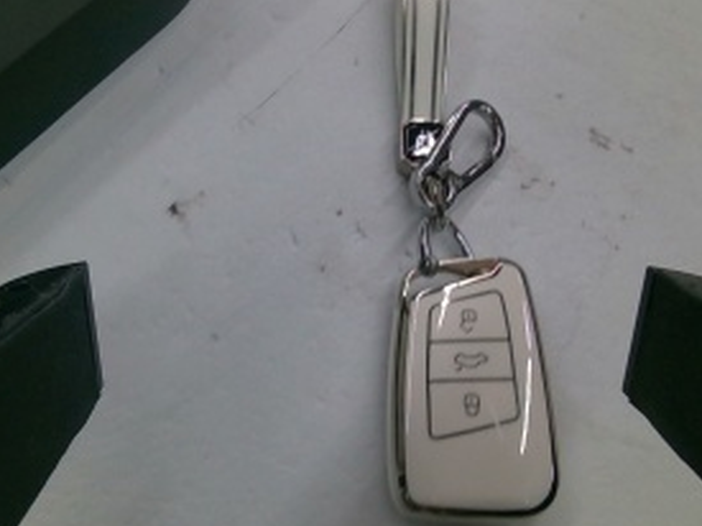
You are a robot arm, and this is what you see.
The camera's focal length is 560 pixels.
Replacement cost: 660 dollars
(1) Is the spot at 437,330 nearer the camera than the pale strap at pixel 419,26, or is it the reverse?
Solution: spot at 437,330
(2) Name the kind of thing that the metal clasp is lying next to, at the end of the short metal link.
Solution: a car key fob
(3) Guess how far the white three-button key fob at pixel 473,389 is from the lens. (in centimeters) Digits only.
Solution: 14.3
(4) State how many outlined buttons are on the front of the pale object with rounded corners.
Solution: Three
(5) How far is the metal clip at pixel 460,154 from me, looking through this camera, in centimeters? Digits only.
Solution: 19.1
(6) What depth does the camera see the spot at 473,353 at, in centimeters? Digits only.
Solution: 14.7
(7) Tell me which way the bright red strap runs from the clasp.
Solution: The strap is pale, not bright red, and it runs up towards the top of the photo.
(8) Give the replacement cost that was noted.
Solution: 660 dollars
